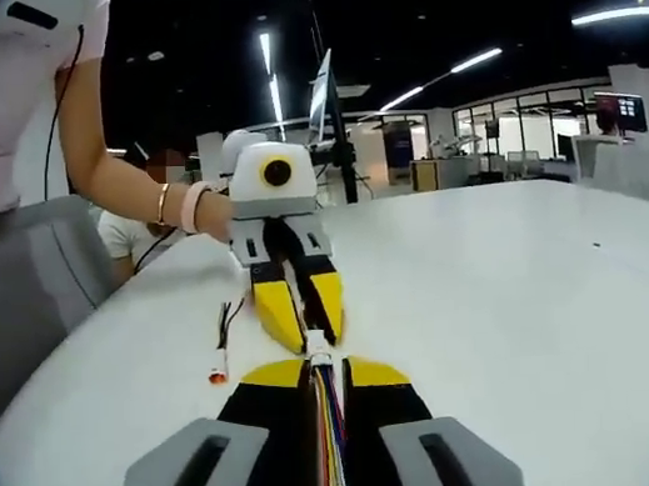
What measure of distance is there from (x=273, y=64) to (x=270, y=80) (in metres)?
0.539

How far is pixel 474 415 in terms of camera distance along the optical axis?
81 mm

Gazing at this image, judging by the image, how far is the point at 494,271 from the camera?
0.197 metres

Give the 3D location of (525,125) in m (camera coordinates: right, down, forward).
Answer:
(4.133, -2.415, 3.841)

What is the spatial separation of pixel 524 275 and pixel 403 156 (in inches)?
215.74

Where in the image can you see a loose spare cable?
(220, 340)

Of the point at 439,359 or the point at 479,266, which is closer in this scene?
the point at 439,359

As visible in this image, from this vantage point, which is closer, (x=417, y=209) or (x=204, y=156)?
(x=417, y=209)

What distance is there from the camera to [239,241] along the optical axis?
0.201m

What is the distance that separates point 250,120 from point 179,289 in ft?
18.770

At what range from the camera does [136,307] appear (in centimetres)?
23.1

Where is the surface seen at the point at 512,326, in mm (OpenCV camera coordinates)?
(115, 51, 127)

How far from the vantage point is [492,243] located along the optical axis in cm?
26.1

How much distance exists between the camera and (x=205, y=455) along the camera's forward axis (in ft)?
0.143

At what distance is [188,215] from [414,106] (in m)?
5.994

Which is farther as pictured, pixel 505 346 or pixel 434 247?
pixel 434 247

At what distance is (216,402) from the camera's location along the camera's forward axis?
0.111m

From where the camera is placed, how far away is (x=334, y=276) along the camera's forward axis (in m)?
0.176
